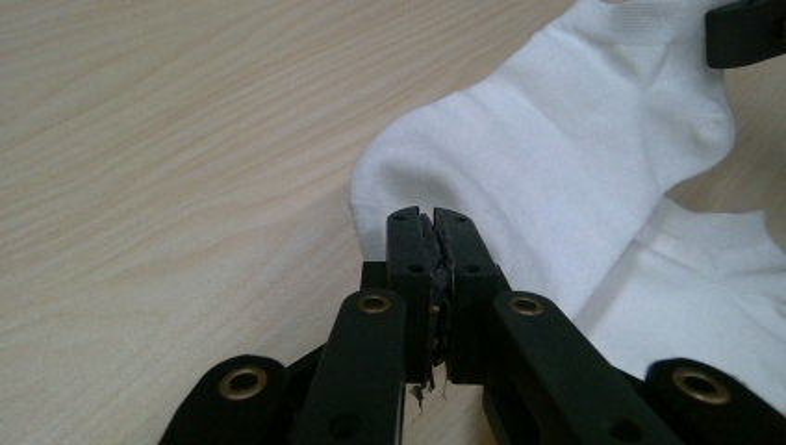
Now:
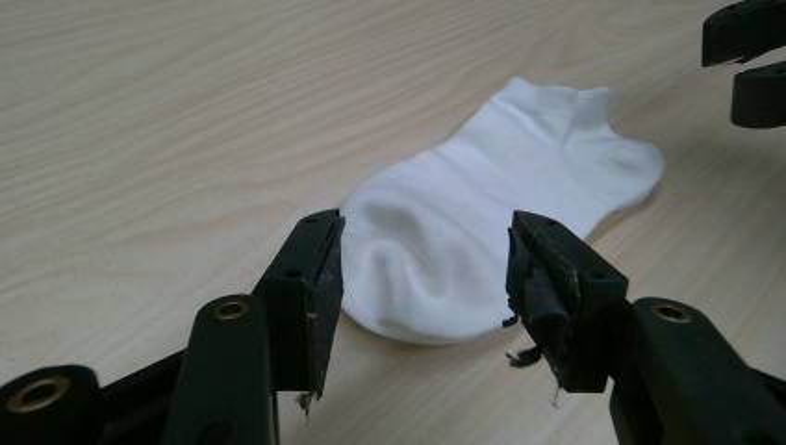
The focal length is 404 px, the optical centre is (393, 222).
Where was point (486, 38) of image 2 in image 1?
[482, 25]
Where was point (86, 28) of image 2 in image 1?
[53, 40]
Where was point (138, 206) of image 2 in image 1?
[125, 238]
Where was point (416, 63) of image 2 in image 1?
[410, 59]
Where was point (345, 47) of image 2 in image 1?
[334, 44]
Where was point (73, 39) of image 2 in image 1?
[40, 54]
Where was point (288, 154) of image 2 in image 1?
[281, 169]
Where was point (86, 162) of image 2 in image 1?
[65, 192]
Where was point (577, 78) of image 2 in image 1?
hidden
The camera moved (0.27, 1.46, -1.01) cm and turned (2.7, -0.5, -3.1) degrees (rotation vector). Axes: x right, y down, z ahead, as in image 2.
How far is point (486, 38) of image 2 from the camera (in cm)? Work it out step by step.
In image 1: (482, 25)
Lens distortion: small
Without the rotation = (482, 25) rotated by (-2.7, 0.5, 3.1) degrees = (494, 53)
Shift in y = 53 - 38 = 15 px
Pixels from centre = 53 - 222 = -169 px
Depth = (focal length × move down - pixels from centre × move ahead) / shift = (404 × 1.46 - (-169) × (-1.01)) / 15 = (589.84 - 170.69) / 15 = 419.15 / 15 = 27.9 cm
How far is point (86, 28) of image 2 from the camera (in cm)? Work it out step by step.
In image 1: (53, 40)
Lens distortion: small
Without the rotation = (53, 40) rotated by (-2.7, 0.5, 3.1) degrees = (75, 46)
Shift in y = 46 - 28 = 18 px
Pixels from centre = 46 - 222 = -176 px
Depth = (focal length × move down - pixels from centre × move ahead) / shift = (404 × 1.46 - (-176) × (-1.01)) / 18 = (589.84 - 177.76) / 18 = 412.08 / 18 = 22.9 cm
